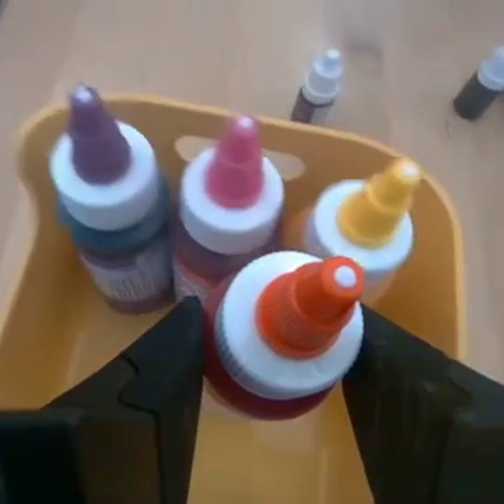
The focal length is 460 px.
- If a reach ended at the yellow cap @ (374, 210) instead of the purple cap @ (100, 146), which way must the arm go to fix it, left or right?
a. right
b. left
- b. left
- To move the view from the yellow cap @ (374, 210) over to the pink cap @ (234, 179), should the frame pan left or right?
a. right
b. left
- b. left
- If the pink cap @ (234, 179) slid steadily leftward across the picture while the purple cap @ (100, 146) stayed put, would their side-to-side gap shrink at first?
a. no
b. yes
- b. yes
